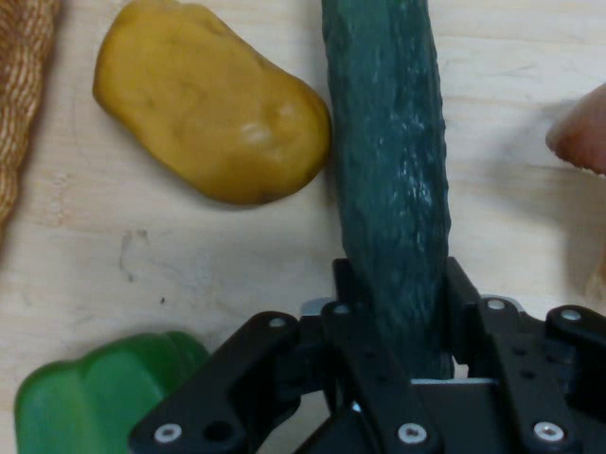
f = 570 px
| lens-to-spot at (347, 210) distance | 17.8 centimeters |
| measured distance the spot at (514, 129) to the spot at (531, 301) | 6.3 centimeters |
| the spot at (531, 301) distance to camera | 20.6 centimeters |
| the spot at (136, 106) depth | 18.7 centimeters |
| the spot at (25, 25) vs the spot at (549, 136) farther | The spot at (25, 25) |
